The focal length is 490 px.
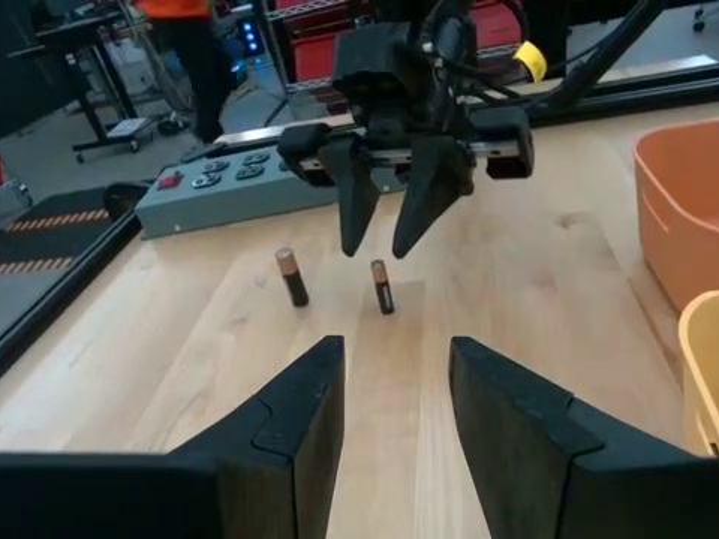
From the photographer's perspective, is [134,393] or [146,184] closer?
[134,393]

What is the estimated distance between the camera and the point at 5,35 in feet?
13.36

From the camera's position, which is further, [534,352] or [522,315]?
[522,315]

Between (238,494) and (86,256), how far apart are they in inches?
22.95

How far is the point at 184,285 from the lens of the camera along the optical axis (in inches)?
18.52

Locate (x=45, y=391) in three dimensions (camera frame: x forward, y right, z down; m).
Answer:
(0.382, -0.250, 0.097)

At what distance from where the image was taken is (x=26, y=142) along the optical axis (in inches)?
193.29

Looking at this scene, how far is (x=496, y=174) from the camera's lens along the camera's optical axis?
1.103 ft

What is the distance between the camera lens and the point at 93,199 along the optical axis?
11.445 ft

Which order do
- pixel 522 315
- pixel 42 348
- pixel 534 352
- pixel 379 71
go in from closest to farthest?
pixel 379 71, pixel 534 352, pixel 522 315, pixel 42 348

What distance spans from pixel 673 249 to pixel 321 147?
0.24 metres

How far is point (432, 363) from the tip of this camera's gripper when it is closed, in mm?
217

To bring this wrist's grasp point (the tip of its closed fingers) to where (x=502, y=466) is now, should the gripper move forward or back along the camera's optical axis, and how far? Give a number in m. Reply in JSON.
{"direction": "back", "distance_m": 0.032}

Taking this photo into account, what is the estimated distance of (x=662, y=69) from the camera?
64.7cm

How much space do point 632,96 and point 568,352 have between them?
42.7 cm

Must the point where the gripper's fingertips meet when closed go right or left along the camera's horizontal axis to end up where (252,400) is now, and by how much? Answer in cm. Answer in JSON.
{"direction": "left", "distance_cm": 2.6}

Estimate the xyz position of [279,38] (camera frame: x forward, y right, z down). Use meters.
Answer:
(2.682, -0.443, -1.279)

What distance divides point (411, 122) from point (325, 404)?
28.6 centimetres

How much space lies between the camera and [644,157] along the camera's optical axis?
0.34 metres

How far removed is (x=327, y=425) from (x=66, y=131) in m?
6.08

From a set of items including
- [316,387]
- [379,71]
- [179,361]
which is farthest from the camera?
[179,361]

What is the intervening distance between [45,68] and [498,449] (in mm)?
5559

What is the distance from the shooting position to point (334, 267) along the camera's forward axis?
44.0 cm

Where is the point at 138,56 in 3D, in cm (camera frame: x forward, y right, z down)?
(491.9, -224.6, -217.0)

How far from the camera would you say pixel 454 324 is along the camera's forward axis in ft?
1.13

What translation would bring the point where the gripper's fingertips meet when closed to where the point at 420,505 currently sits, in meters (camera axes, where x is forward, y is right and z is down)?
(0.131, 0.020, 0.098)

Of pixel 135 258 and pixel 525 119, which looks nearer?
pixel 525 119
